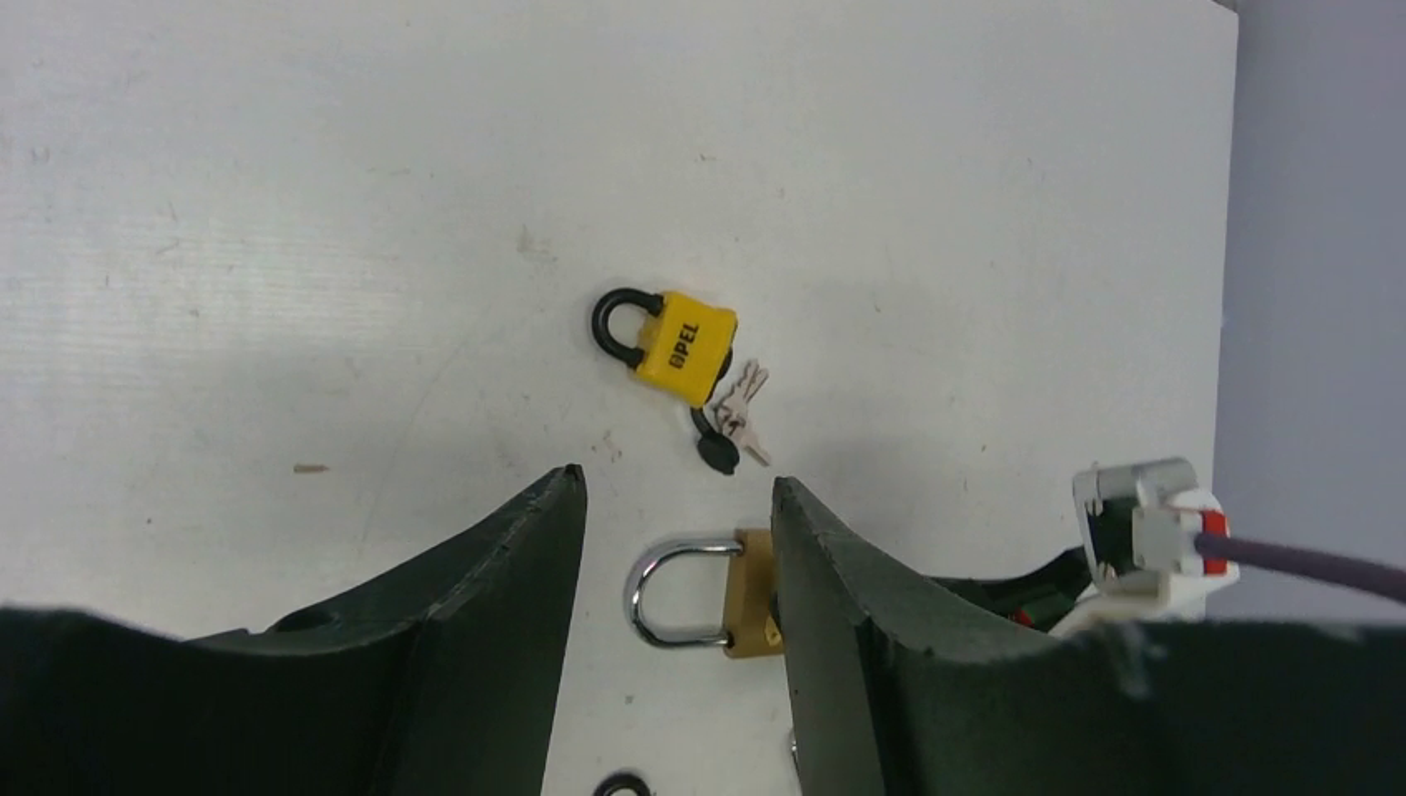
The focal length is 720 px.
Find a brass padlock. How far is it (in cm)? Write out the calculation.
Location: (748, 634)
Edge pixels: (695, 539), (706, 646)
Apparent size = √((706 - 695)² + (646 - 539)²) = 108 px
True size ≈ 5.7 cm
Distance = focal length × true size / apparent size = 720 × 5.7 / 108 = 38.0 cm
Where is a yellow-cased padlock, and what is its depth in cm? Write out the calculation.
Location: (680, 357)
Edge pixels: (600, 300), (727, 366)
Apparent size = √((727 - 600)² + (366 - 300)²) = 143 px
True size ≈ 6.5 cm
Distance = focal length × true size / apparent size = 720 × 6.5 / 143 = 32.7 cm
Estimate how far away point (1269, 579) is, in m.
0.639
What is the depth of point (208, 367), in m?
0.260
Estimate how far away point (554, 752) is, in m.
0.338
